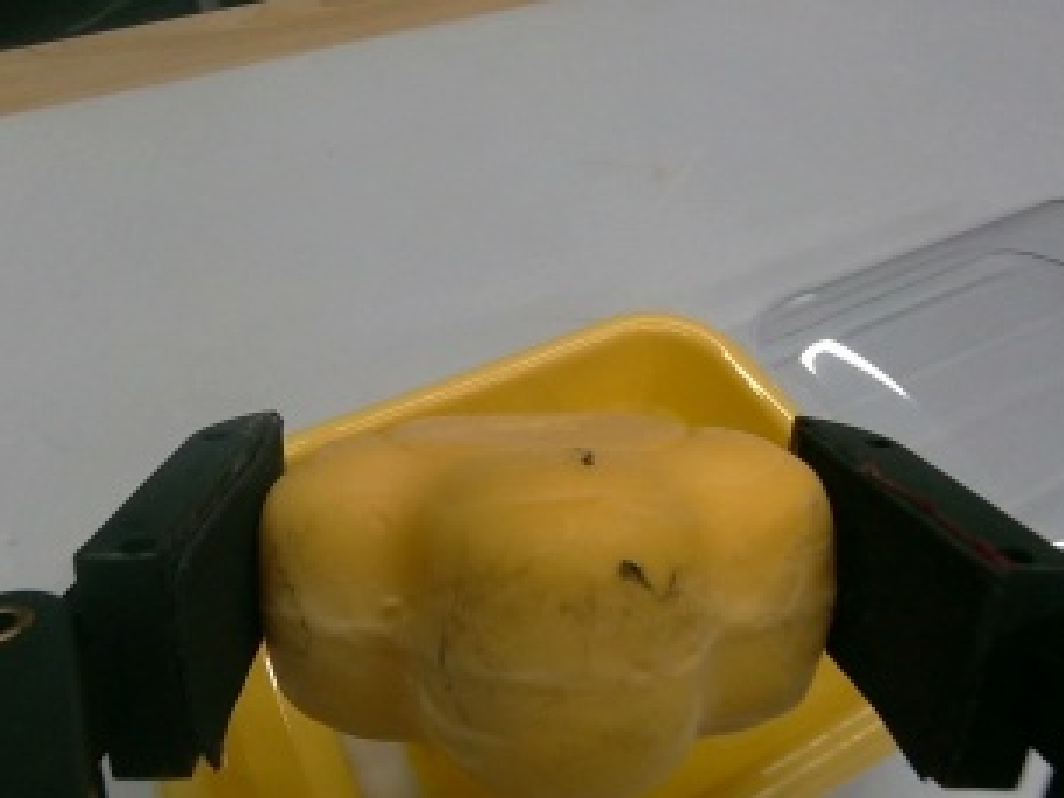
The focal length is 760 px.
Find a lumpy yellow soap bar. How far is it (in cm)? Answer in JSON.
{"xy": [547, 579], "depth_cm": 6.5}
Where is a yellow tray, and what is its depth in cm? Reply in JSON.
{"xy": [645, 362], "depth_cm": 16.7}
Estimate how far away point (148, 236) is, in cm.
23.0
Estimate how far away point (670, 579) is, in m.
0.07
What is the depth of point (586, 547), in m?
0.07
